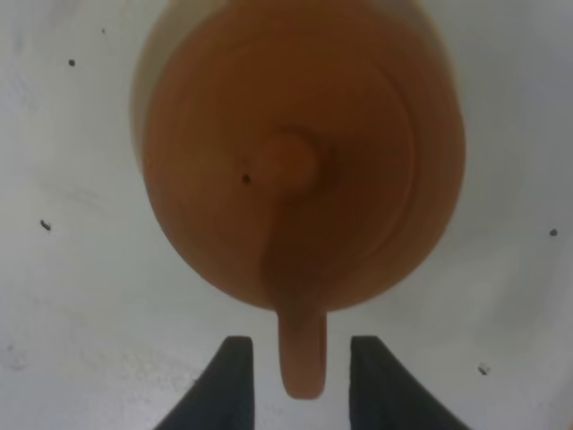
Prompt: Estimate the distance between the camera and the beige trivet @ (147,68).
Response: 17.7 cm

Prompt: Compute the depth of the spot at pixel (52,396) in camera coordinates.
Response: 21.6 cm

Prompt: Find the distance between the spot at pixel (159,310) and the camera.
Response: 20.6 cm

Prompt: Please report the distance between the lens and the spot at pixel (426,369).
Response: 20.8 cm

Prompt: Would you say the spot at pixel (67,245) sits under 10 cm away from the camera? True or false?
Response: false

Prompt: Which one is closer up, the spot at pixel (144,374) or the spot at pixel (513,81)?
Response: the spot at pixel (513,81)

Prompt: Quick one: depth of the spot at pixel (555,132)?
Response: 18.7 cm

